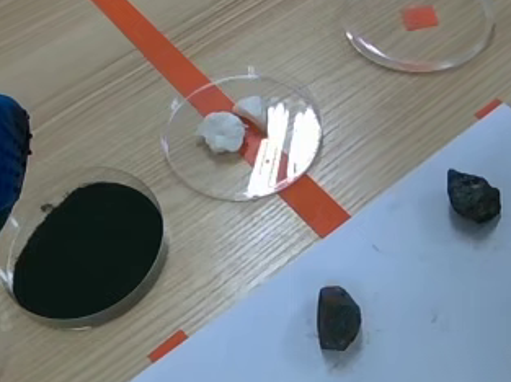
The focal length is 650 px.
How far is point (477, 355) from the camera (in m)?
0.271
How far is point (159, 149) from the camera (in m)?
0.355
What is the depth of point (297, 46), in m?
0.389
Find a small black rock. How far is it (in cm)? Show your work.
Position in the image: (472, 195)
Endpoints: (449, 196), (498, 196)
Size in pixels = 498 - 449 = 49 px
Actual size ~ 2.2 cm
Depth = focal length * actual size / size in pixels = 650 * 2.2 / 49 = 29.2 cm
